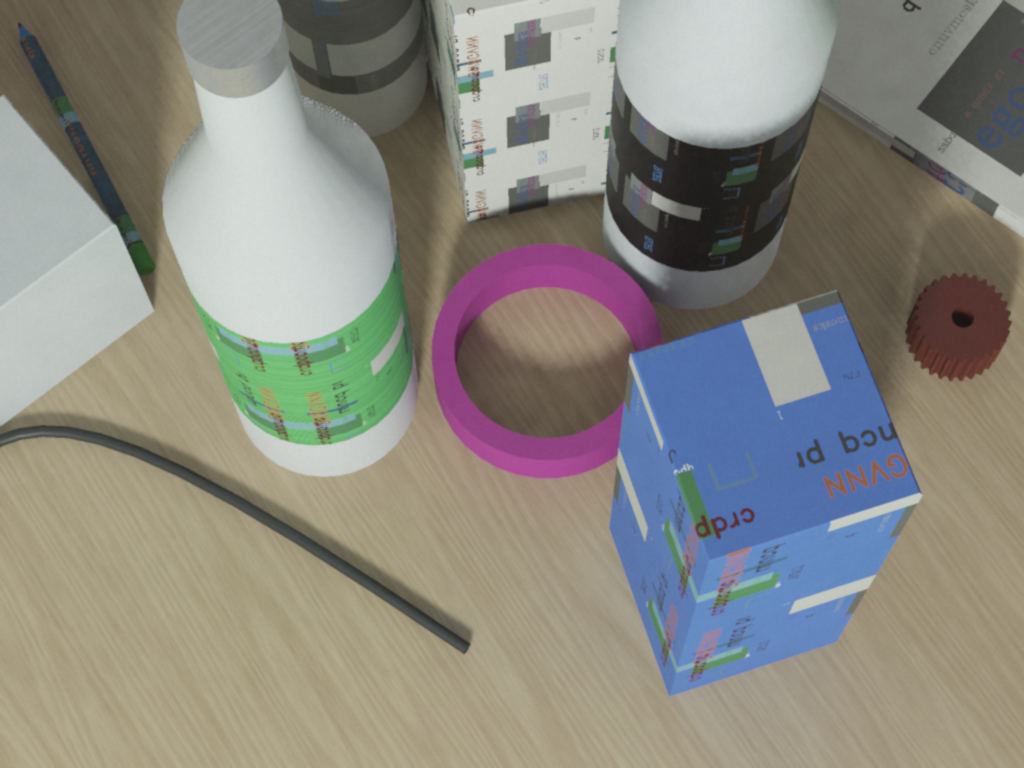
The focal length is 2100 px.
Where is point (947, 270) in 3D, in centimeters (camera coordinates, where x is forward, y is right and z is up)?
(89.1, 18.5, 4.8)

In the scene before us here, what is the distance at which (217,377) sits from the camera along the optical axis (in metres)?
0.88

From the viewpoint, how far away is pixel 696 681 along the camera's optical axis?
0.82 m

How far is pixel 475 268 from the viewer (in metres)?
0.87

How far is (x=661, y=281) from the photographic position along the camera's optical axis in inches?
34.10

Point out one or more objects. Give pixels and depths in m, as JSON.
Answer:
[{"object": "gear", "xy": [958, 327], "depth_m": 0.858}]

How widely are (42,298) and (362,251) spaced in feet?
0.59

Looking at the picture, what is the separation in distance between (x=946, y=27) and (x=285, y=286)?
0.38 m

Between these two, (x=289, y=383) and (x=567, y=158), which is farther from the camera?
(x=567, y=158)

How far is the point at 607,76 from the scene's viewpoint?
805mm

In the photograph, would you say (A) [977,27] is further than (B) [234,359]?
Yes

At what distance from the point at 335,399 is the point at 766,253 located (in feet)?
0.65

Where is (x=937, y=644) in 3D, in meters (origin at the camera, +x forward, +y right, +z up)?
(0.835, 0.169, -0.104)

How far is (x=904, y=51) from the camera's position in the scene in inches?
36.04

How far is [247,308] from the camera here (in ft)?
2.28

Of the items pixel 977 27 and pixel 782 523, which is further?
pixel 977 27

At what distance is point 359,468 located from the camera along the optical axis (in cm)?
86.1

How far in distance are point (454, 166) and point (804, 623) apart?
25.8 cm
